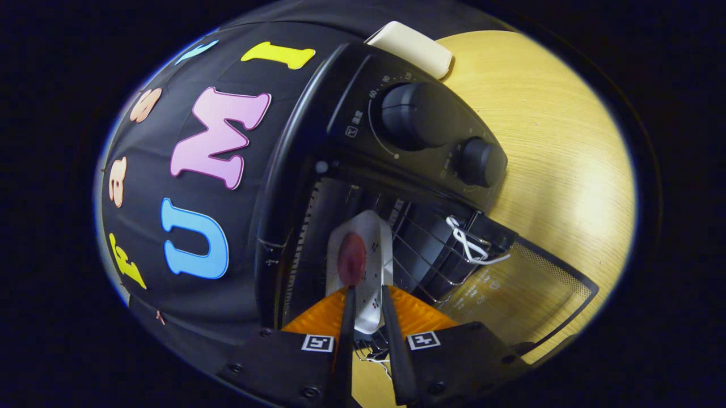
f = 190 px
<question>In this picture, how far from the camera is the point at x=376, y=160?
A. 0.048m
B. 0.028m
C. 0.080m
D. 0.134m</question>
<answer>C</answer>
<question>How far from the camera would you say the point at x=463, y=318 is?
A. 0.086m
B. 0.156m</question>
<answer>B</answer>
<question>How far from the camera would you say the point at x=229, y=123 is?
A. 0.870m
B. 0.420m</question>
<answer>B</answer>
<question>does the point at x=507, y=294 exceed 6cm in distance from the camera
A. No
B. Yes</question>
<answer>B</answer>
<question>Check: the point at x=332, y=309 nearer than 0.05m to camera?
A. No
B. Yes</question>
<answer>A</answer>
